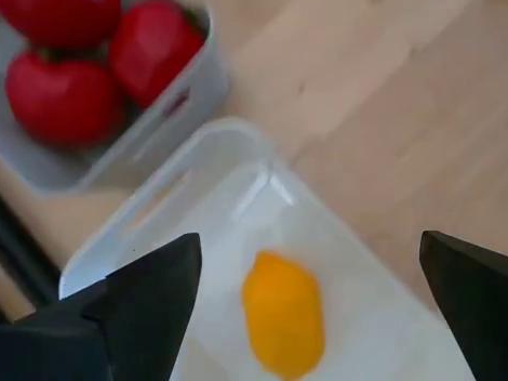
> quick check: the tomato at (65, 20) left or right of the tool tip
Left
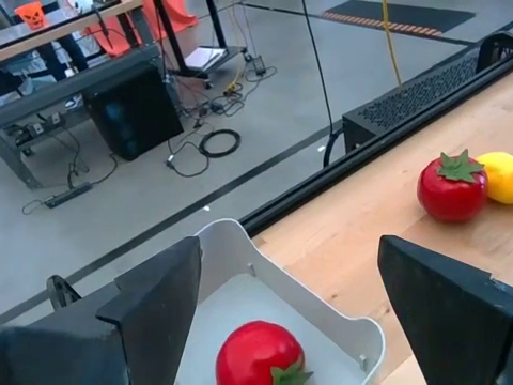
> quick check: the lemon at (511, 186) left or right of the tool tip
Right
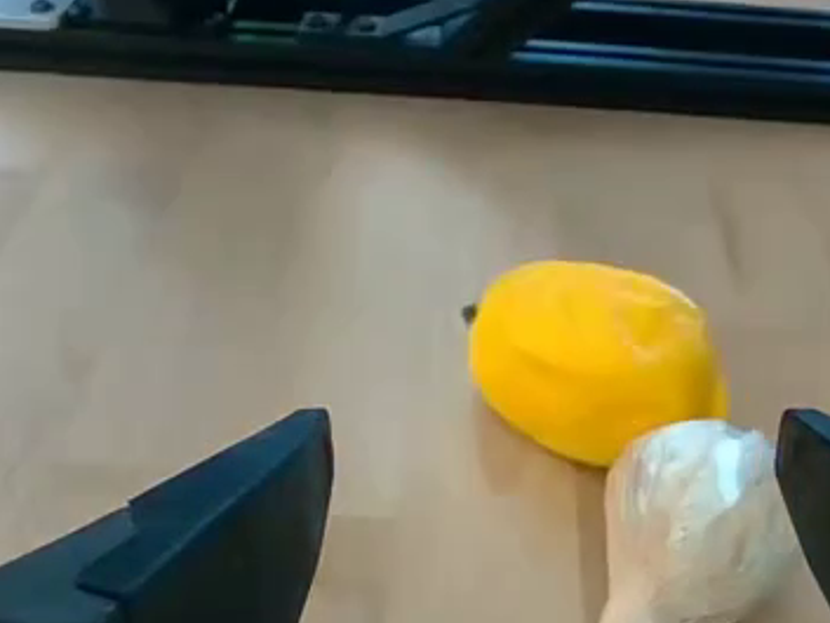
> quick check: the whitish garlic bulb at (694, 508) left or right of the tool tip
Right
